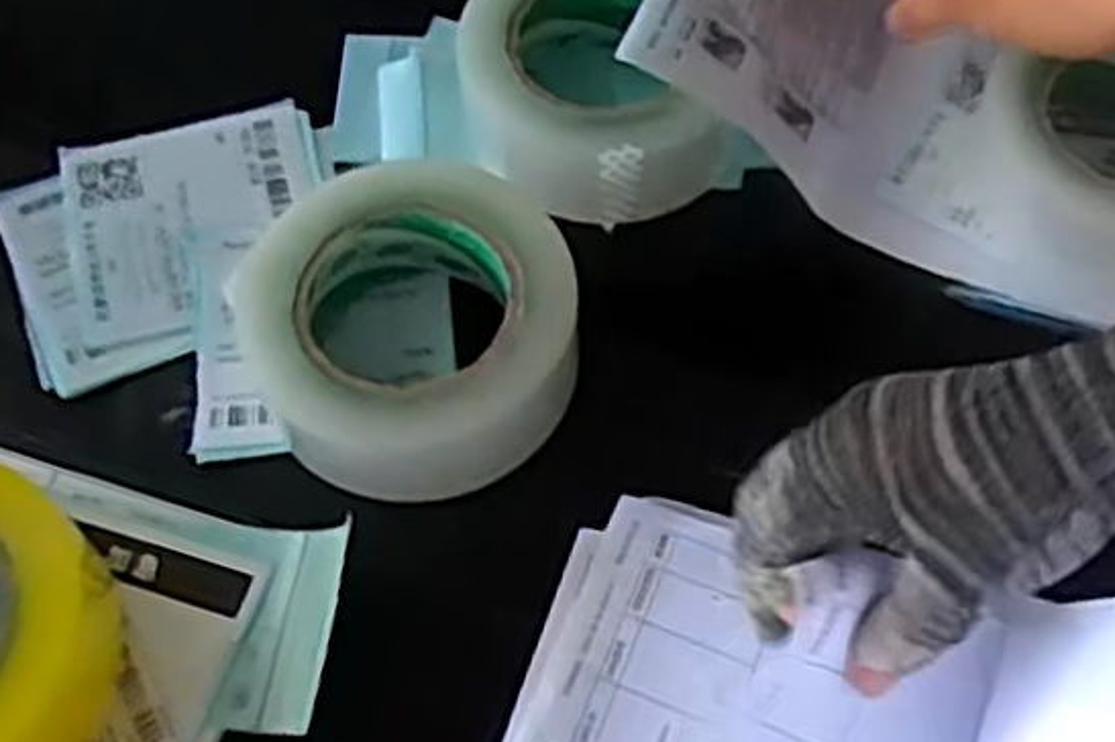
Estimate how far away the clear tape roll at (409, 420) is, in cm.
50.0
